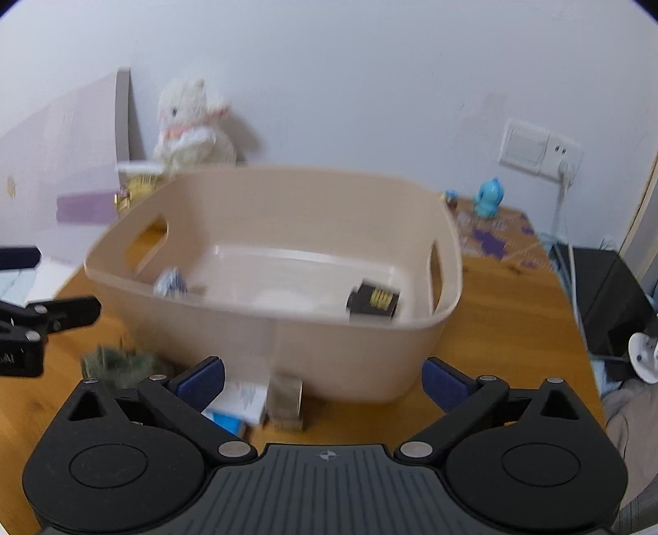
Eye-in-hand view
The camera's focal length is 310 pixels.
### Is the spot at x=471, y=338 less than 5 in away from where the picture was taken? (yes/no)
no

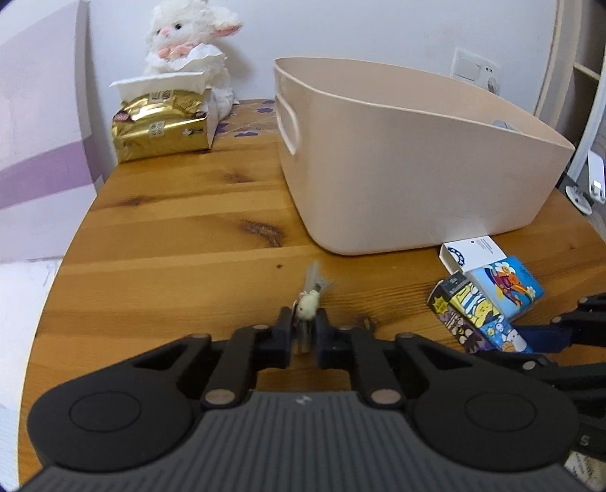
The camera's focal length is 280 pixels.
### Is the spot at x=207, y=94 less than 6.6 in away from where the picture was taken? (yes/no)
no

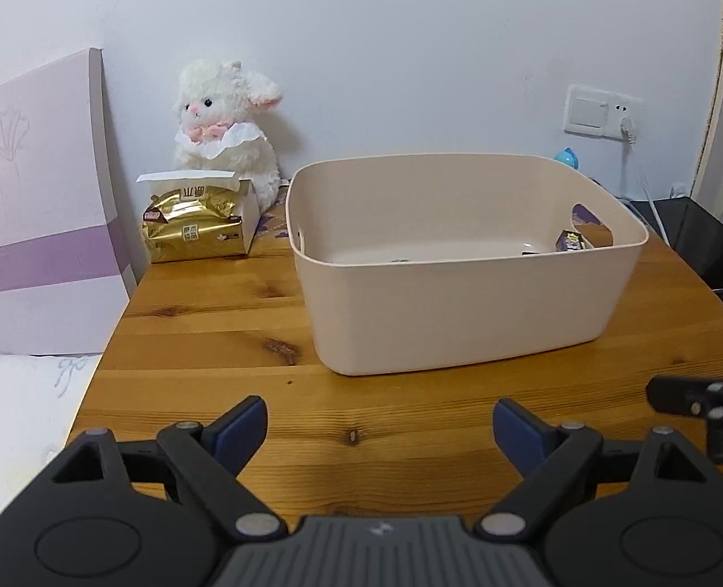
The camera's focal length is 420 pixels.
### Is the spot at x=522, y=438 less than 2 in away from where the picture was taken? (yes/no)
no

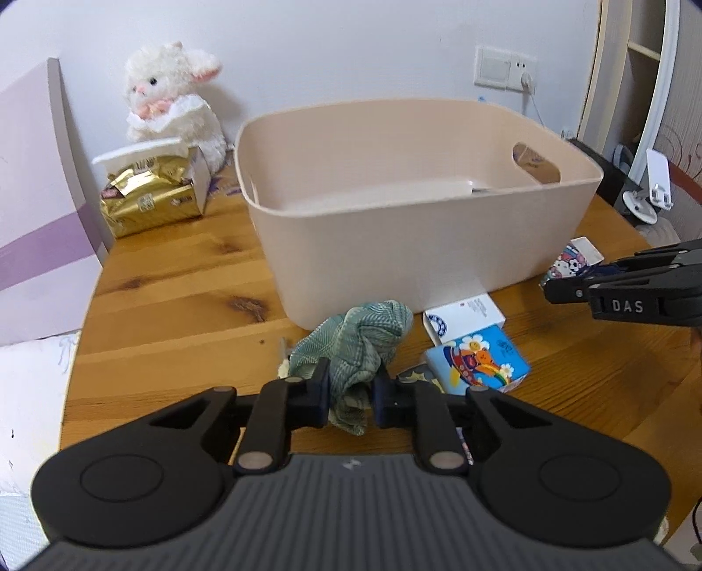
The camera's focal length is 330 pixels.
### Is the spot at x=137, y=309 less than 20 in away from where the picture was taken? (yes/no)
yes

